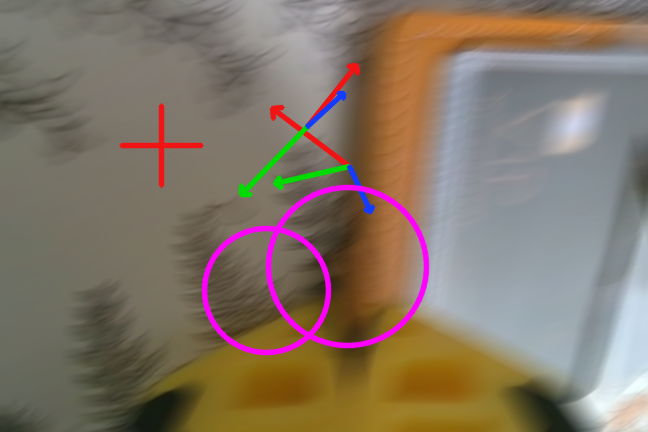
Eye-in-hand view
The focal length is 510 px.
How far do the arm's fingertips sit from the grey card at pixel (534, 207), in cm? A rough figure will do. 4
